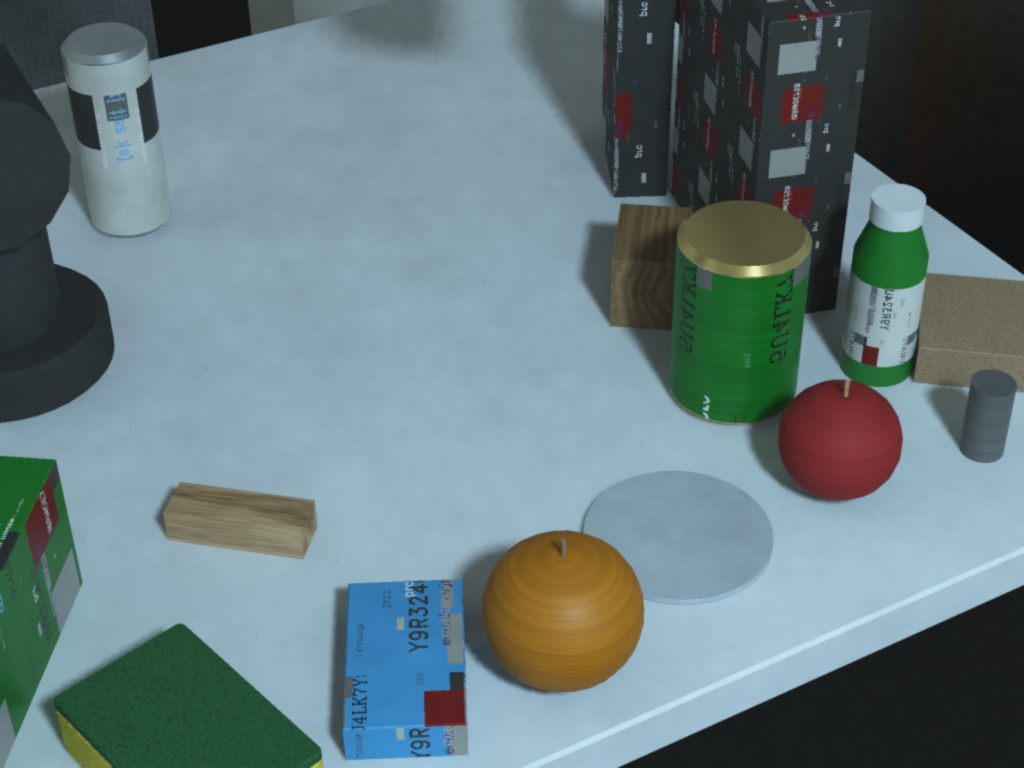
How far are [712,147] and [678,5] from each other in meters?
2.511

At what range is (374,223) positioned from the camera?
1.208 meters

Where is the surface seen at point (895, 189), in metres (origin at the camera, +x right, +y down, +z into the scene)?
(0.215, -0.109, 1.014)

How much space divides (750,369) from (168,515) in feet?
1.073

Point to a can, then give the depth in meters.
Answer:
[738,311], 0.983 meters

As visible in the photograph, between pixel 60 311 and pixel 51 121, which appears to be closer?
pixel 51 121

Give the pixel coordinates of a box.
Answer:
[405, 670]

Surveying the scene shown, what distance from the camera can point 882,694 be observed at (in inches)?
84.04

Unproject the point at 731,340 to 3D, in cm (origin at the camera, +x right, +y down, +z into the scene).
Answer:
(12.1, -2.4, 99.5)

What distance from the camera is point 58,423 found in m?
1.045

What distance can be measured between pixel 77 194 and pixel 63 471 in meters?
0.295

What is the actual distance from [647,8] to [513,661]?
479 millimetres

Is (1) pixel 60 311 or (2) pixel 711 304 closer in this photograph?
(2) pixel 711 304

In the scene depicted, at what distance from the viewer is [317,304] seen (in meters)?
1.135

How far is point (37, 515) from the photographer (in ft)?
2.848

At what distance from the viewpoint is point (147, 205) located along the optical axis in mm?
1184

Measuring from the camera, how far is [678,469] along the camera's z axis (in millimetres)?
1007

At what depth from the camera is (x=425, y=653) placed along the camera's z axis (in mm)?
868

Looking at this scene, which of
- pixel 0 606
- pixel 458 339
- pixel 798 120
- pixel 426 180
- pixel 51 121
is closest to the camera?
pixel 0 606
